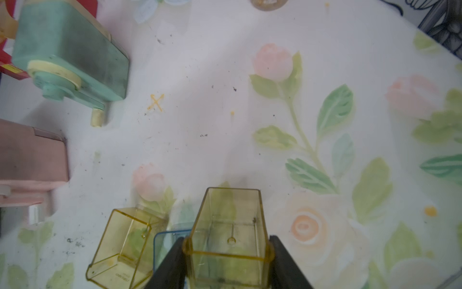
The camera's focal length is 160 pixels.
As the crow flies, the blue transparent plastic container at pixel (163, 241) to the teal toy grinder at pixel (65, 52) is 18.4 centimeters.
